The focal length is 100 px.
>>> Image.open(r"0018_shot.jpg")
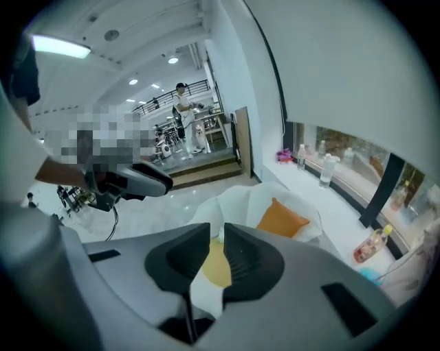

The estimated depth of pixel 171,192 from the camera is 189.1 centimetres.
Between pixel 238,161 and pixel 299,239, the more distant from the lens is pixel 238,161.
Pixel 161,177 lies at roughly 19.0 centimetres from the camera.
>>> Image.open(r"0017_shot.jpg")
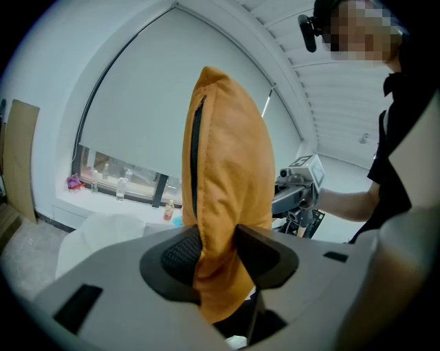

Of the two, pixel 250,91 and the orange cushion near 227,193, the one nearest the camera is the orange cushion near 227,193.
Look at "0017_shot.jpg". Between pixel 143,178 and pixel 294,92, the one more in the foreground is pixel 143,178.
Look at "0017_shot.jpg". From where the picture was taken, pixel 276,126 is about 149.9 centimetres away.
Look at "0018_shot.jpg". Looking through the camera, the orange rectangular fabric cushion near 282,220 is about 41.0 centimetres away.
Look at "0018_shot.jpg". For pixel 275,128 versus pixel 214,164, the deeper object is pixel 214,164.
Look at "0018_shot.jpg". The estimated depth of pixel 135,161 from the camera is 18.4 centimetres.
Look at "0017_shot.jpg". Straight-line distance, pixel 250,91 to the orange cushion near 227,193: 151.6 centimetres.
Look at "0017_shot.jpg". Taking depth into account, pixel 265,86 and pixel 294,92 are 60.8 centimetres apart.
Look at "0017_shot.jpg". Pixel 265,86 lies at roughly 116.1 centimetres from the camera.
